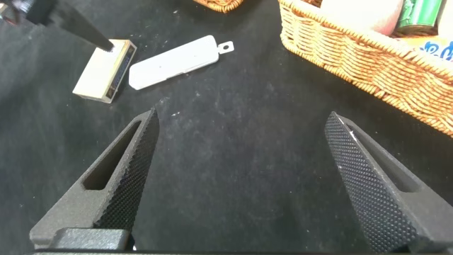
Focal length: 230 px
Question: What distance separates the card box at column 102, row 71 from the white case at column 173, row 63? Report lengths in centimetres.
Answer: Best guess: 11 cm.

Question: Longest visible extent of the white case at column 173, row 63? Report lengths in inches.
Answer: About 5 in, I think.

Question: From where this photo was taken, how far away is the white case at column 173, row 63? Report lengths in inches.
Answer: About 12 in.

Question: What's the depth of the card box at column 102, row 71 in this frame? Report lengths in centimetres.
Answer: Somewhere near 33 cm.

